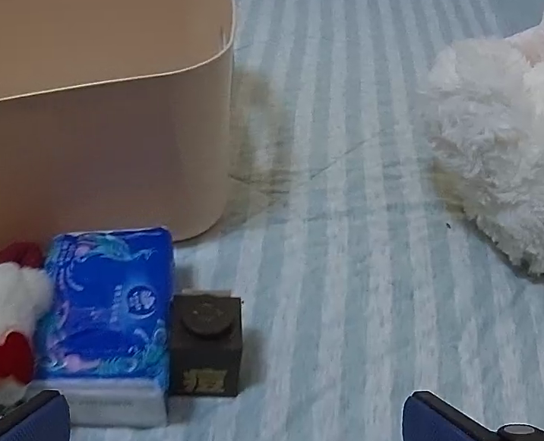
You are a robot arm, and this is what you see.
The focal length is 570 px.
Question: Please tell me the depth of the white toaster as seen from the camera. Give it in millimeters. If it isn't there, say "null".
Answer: null

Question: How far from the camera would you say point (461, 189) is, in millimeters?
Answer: ~312 millimetres.

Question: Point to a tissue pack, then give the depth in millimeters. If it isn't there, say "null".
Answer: (111, 319), 247 millimetres

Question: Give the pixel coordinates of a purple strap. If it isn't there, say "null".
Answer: null

